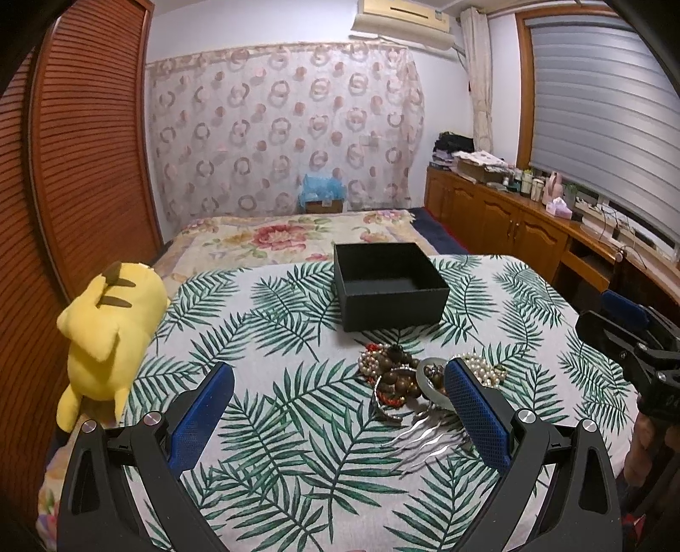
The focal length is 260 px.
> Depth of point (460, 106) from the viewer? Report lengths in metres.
1.793
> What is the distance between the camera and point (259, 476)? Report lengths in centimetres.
16.6
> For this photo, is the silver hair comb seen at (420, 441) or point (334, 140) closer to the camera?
silver hair comb seen at (420, 441)
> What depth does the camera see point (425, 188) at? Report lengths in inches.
87.9
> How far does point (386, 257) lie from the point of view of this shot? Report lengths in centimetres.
39.5
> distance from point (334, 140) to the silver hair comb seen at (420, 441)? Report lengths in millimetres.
2160
